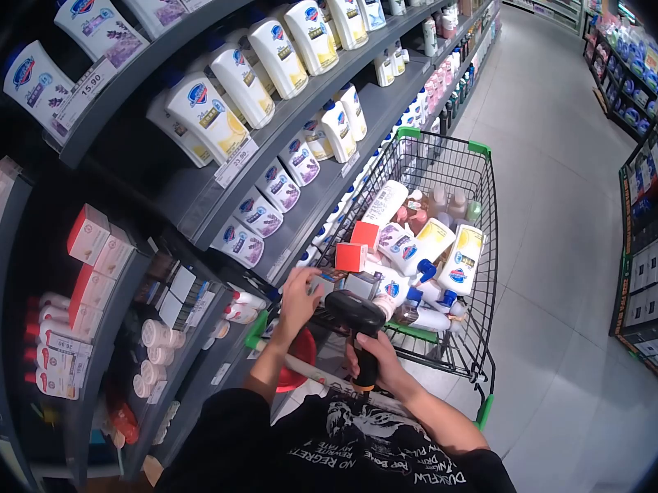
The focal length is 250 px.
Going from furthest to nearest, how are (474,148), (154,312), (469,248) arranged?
(474,148) > (469,248) > (154,312)

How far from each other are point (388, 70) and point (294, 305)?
0.97 m

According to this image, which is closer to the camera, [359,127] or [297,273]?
[297,273]

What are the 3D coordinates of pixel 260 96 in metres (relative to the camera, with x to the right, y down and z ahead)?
(-0.139, -0.302, 0.432)

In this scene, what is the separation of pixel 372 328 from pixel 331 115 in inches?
22.15

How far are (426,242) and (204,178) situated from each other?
1.905 ft

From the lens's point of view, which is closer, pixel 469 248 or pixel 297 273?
pixel 297 273

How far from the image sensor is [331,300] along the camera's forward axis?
0.39 meters

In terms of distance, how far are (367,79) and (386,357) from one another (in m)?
1.05

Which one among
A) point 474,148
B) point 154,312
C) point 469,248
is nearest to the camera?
point 154,312

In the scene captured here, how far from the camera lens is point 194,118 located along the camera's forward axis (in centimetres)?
35.6

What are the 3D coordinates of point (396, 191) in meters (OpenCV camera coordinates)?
(0.213, -0.173, 0.765)

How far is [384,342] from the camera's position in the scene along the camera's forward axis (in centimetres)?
36.0

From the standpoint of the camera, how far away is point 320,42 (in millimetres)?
441

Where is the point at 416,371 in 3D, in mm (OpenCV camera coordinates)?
(469, 671, 1176)

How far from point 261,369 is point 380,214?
55.0cm

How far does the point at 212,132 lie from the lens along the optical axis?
397 mm

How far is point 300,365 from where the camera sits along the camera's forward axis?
444mm

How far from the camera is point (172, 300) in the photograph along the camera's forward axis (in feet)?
1.60

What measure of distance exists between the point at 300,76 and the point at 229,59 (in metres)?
0.18

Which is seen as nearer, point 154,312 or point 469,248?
point 154,312

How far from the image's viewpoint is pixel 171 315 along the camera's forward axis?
47.4 cm

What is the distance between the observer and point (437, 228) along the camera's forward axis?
0.68 meters
